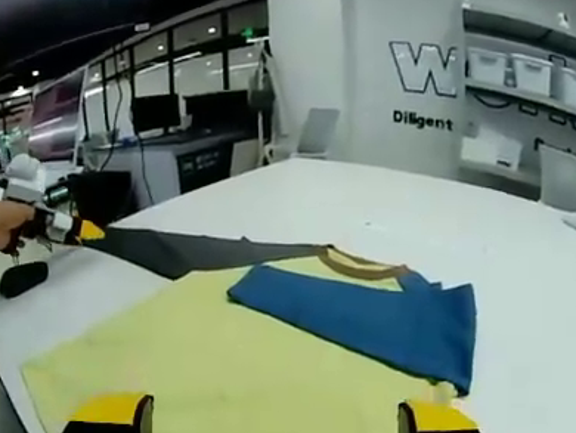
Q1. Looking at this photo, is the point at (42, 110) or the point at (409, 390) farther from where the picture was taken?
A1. The point at (42, 110).

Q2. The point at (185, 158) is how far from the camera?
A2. 221.1 cm.

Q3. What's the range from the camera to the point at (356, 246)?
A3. 49.6 cm.

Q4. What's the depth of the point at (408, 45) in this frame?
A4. 225.3 cm.

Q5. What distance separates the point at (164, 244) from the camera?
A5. 49.3 cm.

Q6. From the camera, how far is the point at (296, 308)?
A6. 33.3 cm.

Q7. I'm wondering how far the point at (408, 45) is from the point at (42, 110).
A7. 262.6 cm.

